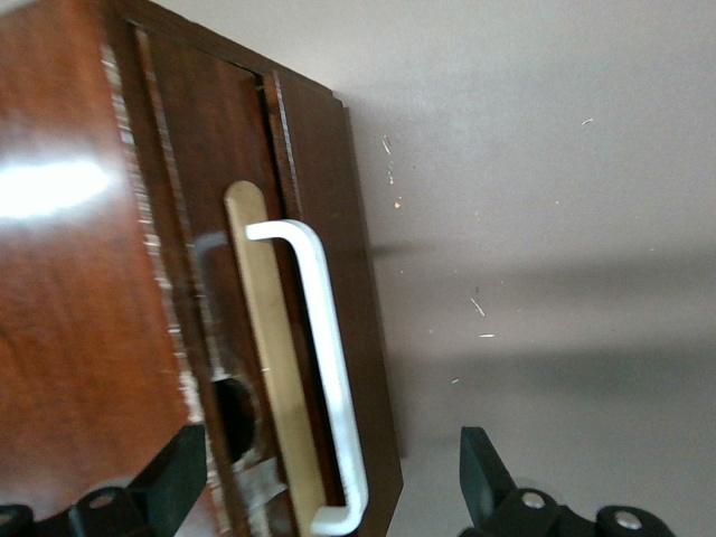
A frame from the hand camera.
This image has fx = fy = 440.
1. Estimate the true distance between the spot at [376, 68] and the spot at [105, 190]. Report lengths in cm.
22.9cm.
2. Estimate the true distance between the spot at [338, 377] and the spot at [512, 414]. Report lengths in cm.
20.4cm.
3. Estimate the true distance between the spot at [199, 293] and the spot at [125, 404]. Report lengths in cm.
5.7cm.
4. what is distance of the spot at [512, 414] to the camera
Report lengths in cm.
34.3cm.
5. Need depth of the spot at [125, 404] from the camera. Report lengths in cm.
17.7cm.
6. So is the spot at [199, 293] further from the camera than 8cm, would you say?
Yep.
